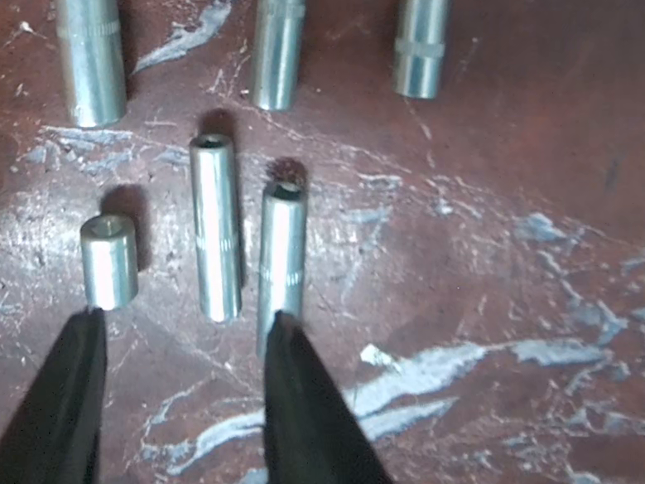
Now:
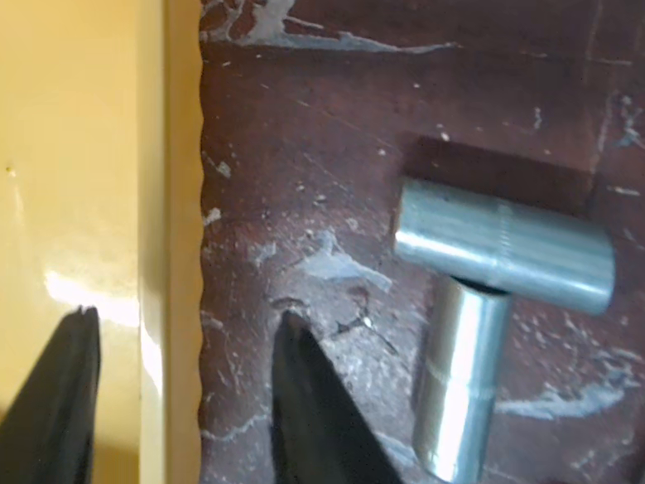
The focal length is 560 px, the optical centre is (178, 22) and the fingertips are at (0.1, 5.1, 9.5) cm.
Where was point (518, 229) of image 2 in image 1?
out of view
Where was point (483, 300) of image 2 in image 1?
out of view
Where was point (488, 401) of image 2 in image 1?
[107, 39]
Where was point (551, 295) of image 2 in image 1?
out of view
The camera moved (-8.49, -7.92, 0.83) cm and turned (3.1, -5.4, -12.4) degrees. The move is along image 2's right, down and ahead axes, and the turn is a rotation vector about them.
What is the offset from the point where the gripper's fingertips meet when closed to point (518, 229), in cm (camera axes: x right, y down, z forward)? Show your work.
Match in image 1: out of view, so can't triangulate
Depth ≈ 13.3 cm
Right of the camera ≈ 8.1 cm
Down from the camera ≈ 4.6 cm
Offset = (right, down, depth) - fingertips = (8.1, 4.6, 13.3) - (0.1, 5.1, 9.5) = (8.0, -0.5, 3.8) cm
Would closing now pinch that exact spot? no
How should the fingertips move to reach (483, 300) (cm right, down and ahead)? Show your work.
Match in image 1: out of view, so can't triangulate
Depth ≈ 13.8 cm
Right of the camera ≈ 7.5 cm
Down from the camera ≈ 6.4 cm
Offset = (right, down, depth) - fingertips = (7.5, 6.4, 13.8) - (0.1, 5.1, 9.5) = (7.4, 1.3, 4.3) cm
Would closing now pinch that exact spot? no
